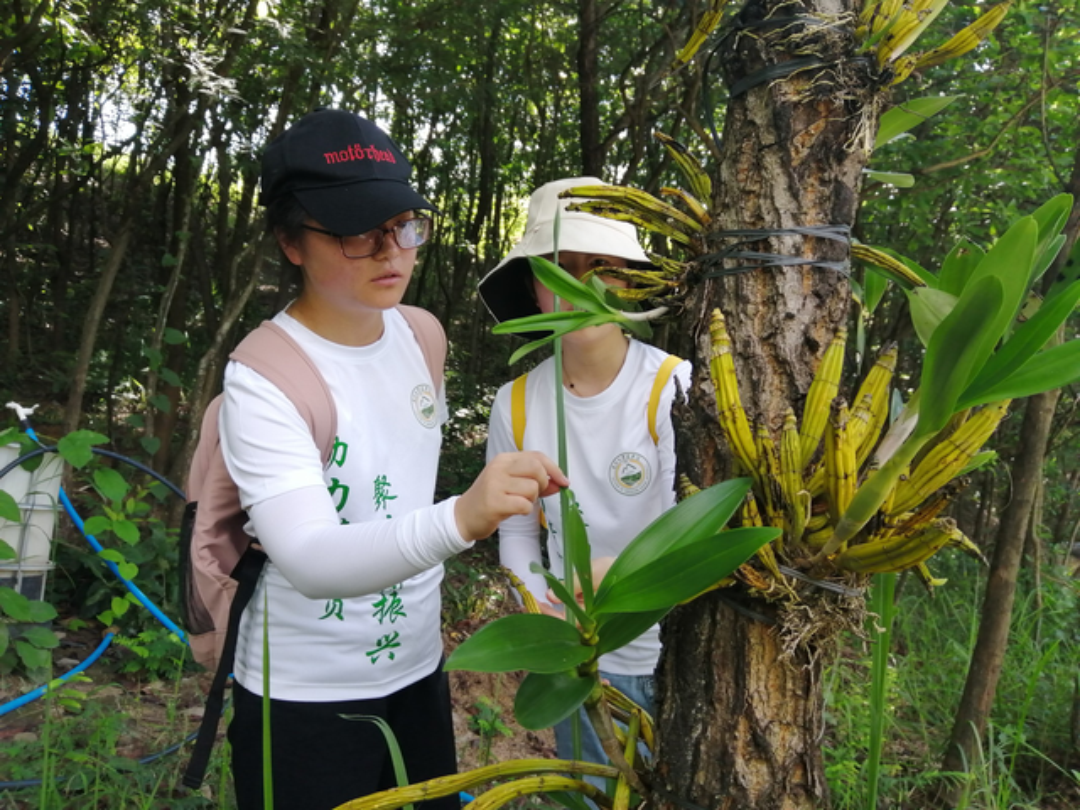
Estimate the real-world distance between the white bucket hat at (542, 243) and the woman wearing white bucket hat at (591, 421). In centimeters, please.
Roughly 29.8cm.
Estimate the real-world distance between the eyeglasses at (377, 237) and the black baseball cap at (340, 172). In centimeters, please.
Roughly 10.2cm.
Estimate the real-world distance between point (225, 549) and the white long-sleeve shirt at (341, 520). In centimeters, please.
Roughly 19.4cm.
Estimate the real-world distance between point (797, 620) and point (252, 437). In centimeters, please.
Roughly 72.4cm.
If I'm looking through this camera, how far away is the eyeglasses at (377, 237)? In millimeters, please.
Roughly 1447mm.
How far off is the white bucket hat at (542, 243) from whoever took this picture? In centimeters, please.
Roughly 157.1cm.
